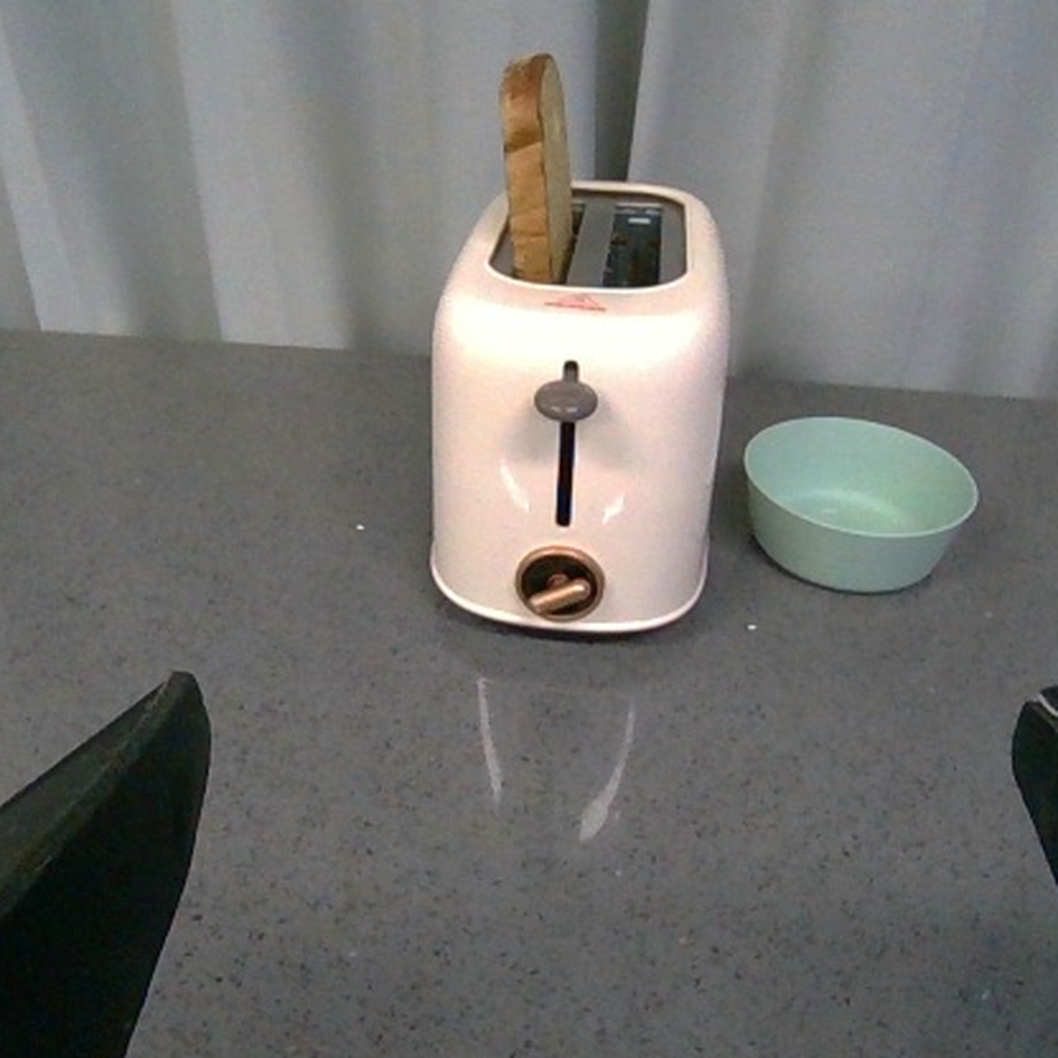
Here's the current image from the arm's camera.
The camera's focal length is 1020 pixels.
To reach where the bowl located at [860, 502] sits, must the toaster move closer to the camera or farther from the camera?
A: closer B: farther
B
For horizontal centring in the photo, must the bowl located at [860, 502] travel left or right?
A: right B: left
B
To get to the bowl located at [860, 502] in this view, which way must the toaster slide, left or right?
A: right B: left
A
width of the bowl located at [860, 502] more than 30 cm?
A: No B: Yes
A
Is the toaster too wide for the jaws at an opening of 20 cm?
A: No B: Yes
A
